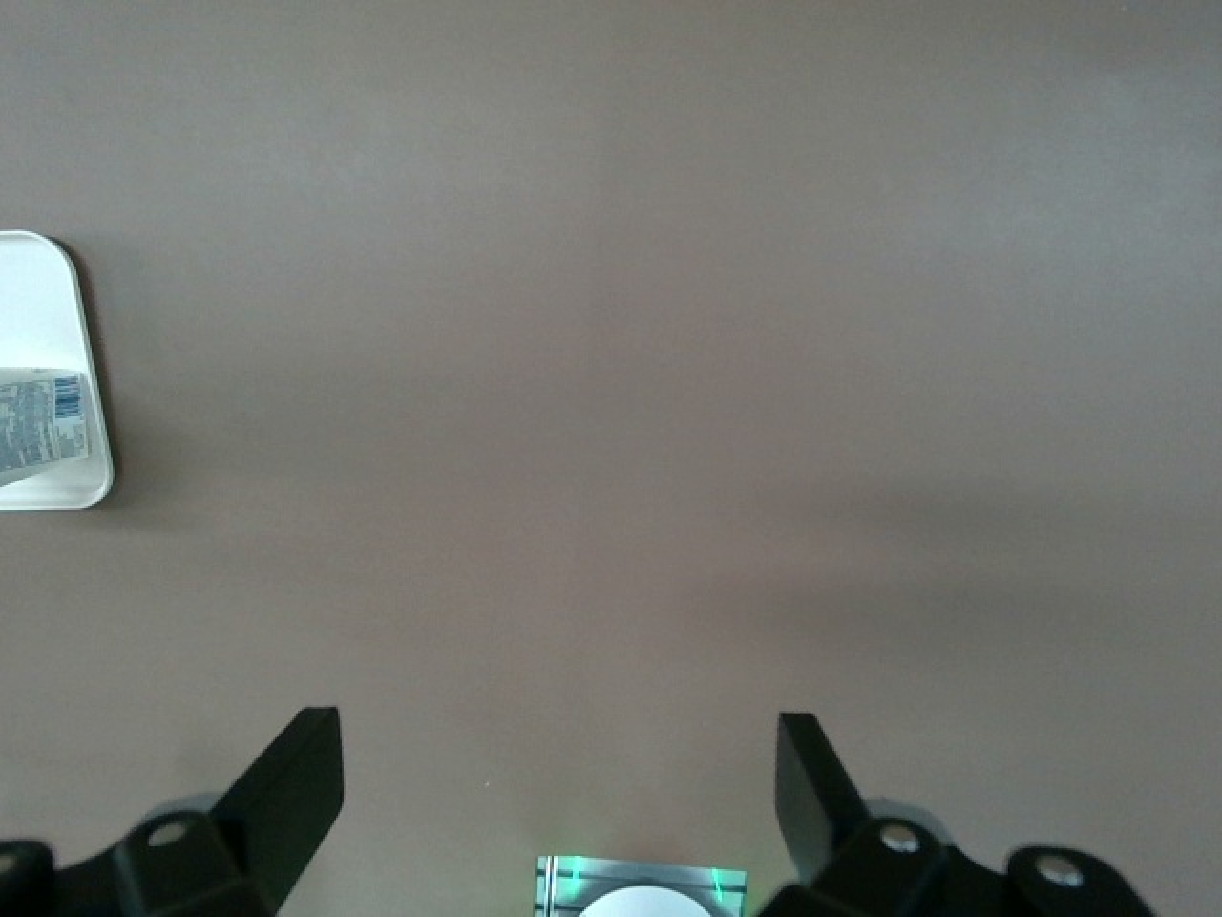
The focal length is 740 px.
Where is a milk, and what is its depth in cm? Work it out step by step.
Pixel: (37, 430)
Edge pixels: (44, 371), (44, 467)
Size in the image = 467 - 371 = 96 px
Physical size: about 7.3 cm
Distance = focal length * physical size / size in the image = 740 * 7.3 / 96 = 56.3 cm
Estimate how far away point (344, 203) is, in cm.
55.5
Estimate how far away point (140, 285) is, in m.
0.574
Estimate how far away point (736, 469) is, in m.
0.591
